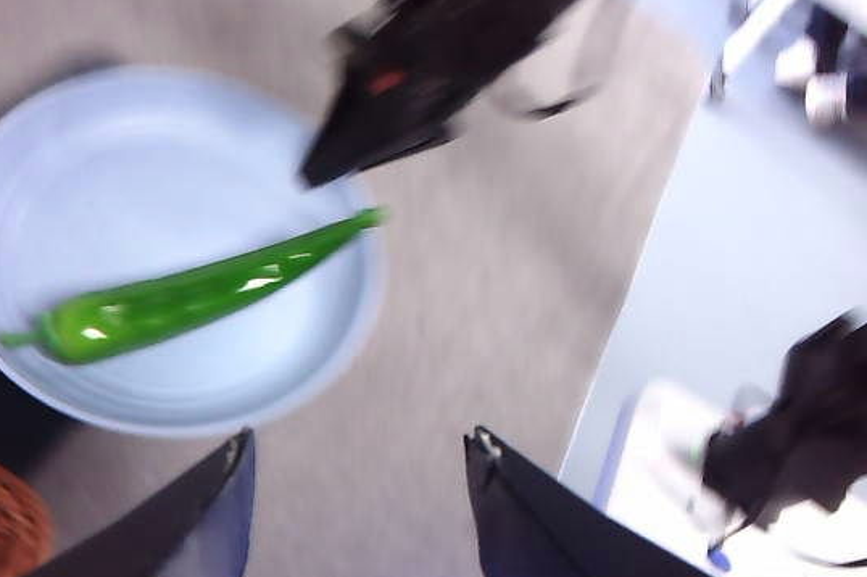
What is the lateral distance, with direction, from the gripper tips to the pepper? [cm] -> left by 11.3 cm
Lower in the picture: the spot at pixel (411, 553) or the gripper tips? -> the spot at pixel (411, 553)
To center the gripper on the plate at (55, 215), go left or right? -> left
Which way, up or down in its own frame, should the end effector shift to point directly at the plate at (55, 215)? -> down
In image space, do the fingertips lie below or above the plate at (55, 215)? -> below
